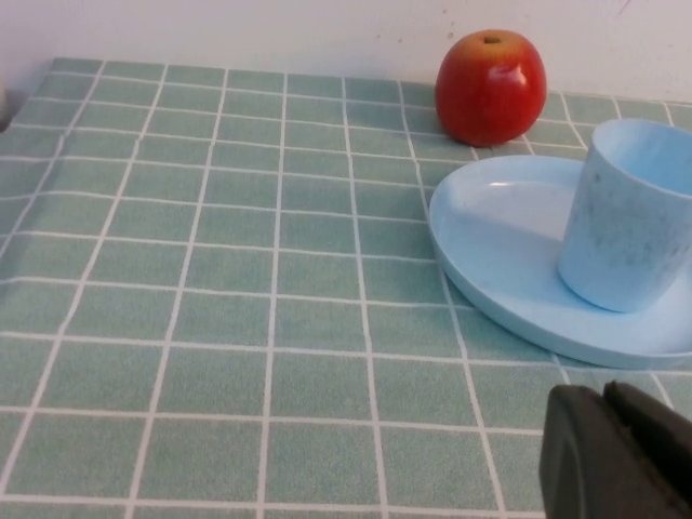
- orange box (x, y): No orange box in view.
- pixel (24, 262) distance from lens: 13.9 inches.
- plate position in the image: (497, 234)
- pixel (569, 399) z-depth: 4.2 inches.
